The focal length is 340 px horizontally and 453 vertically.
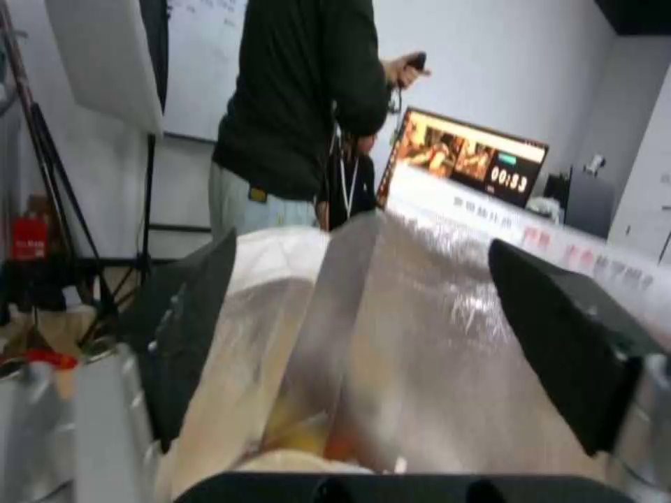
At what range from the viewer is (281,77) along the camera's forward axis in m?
0.863

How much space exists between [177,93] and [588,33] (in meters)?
4.633

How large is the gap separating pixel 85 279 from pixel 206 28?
1.343m

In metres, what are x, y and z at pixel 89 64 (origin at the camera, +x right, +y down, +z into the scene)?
(-0.993, -0.573, 1.359)

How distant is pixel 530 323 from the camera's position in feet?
0.354

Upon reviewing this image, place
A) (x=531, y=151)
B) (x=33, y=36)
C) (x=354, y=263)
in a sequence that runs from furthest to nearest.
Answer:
(x=33, y=36)
(x=531, y=151)
(x=354, y=263)

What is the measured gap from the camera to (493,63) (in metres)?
3.454

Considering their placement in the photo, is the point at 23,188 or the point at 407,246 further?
the point at 23,188

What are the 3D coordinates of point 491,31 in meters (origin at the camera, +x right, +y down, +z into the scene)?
(1.558, -1.650, 3.336)

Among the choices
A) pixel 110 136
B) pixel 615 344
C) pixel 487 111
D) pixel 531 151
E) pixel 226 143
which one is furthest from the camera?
pixel 487 111

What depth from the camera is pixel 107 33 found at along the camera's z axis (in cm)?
125.5

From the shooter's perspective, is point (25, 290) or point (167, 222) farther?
point (167, 222)

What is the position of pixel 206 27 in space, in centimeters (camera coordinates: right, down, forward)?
(-80.8, -107.3, 213.5)

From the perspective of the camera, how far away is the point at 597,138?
14.499 feet

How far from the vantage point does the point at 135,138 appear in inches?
92.08

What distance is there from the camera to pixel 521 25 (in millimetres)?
3498

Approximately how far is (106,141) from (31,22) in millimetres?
581

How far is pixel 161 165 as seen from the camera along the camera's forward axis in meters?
2.418

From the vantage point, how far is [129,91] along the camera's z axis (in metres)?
1.332

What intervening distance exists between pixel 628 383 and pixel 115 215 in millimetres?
2862

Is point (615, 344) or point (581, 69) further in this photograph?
point (581, 69)

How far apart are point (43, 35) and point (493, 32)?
3.625 m
